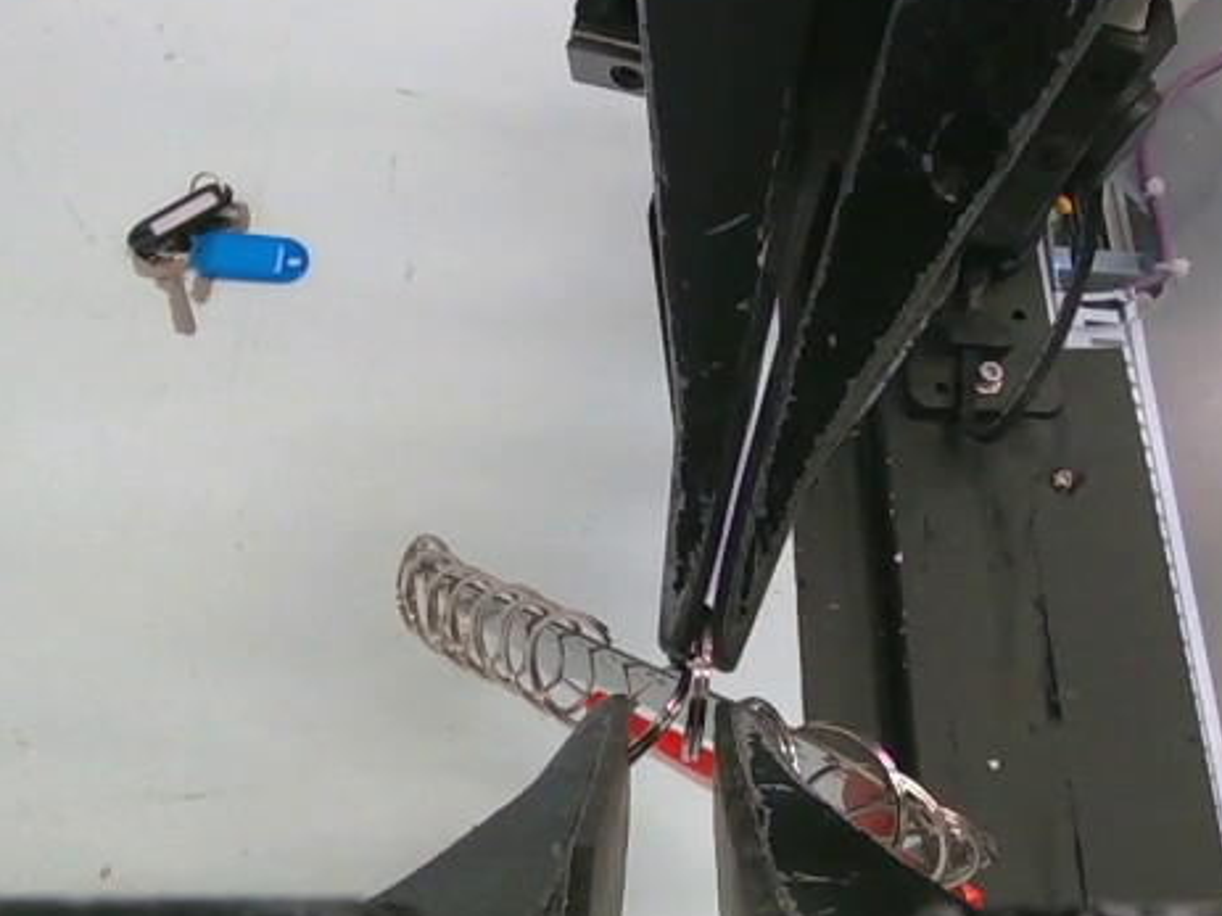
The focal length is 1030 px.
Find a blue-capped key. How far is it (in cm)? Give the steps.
Pixel: (233, 257)
Opposite edges: (191, 253), (307, 261)
Size in pixels = sqrt((307 - 191)^2 + (261 - 253)^2) = 116 px
Physical size ≈ 4.8 cm
Distance from the camera = focal length * physical size / size in pixels = 1030 * 4.8 / 116 = 42.6 cm
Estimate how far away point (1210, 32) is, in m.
0.550
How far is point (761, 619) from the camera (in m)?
0.411
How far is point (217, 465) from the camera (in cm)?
40.7
